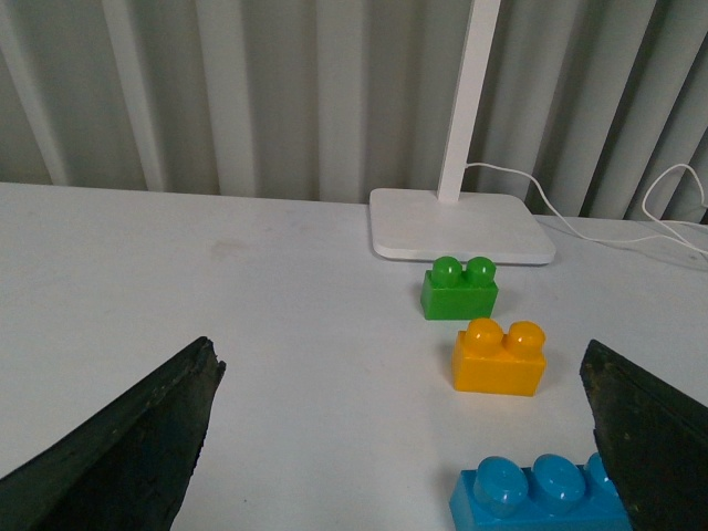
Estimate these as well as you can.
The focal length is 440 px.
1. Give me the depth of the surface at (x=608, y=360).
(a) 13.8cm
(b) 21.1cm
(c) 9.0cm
c
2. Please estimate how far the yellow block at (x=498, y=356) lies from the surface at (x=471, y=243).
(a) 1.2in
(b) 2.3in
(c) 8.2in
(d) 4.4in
c
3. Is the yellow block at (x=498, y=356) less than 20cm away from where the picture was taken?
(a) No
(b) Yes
a
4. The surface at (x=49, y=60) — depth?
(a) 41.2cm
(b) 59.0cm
b
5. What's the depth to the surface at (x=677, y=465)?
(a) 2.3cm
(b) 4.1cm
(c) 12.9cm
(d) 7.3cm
d
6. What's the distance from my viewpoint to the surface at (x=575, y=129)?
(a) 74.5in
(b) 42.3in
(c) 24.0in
c
